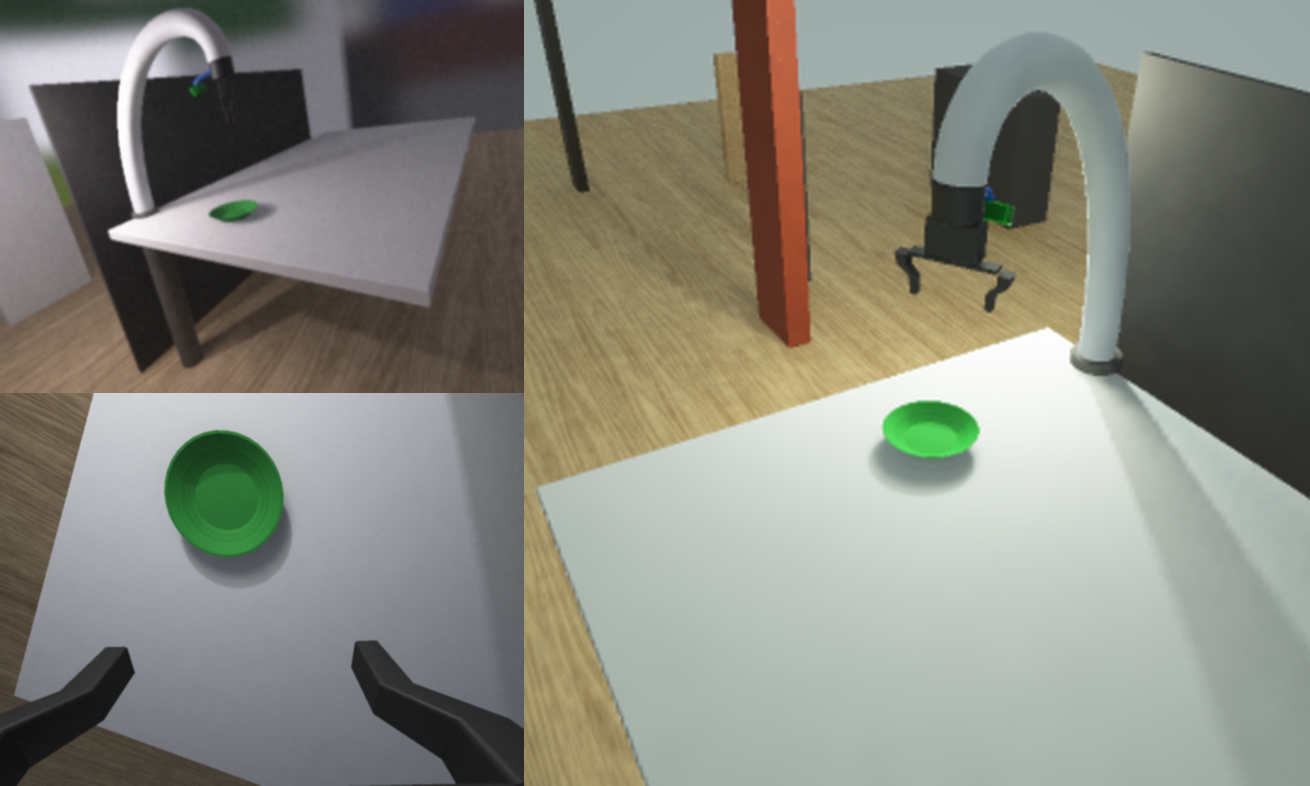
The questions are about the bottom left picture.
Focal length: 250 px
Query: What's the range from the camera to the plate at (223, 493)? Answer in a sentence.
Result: That's 0.314 metres.
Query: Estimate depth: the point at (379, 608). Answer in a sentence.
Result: It's 0.384 metres away.
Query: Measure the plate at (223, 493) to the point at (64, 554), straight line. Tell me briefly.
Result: Looks like 0.246 metres.
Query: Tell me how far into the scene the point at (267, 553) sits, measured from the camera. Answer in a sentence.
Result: It's roughly 0.349 metres from the lens.
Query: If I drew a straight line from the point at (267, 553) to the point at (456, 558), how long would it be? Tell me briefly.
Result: Somewhere around 0.265 metres.
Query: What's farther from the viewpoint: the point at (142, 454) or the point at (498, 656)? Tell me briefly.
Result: Probably the point at (498, 656).
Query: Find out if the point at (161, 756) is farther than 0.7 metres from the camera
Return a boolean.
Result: True
